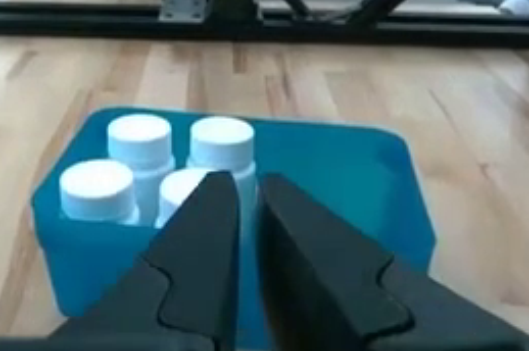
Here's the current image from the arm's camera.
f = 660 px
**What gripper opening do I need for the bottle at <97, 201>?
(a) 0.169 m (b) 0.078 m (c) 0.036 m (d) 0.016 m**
(c) 0.036 m

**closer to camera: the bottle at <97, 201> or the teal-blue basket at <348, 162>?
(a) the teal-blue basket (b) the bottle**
(b) the bottle

